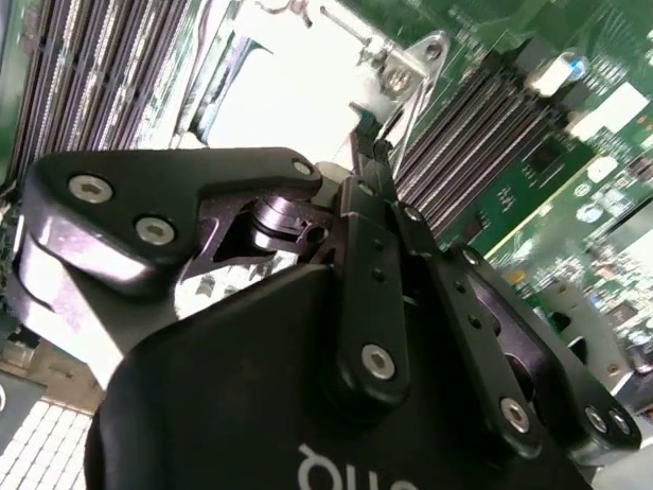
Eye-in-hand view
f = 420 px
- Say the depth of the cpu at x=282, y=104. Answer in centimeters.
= 13.8
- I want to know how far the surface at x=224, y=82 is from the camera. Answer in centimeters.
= 13.8
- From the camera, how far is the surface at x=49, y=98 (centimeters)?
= 14.4
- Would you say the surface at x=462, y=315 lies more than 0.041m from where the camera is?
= yes
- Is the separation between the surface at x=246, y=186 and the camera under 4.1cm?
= no
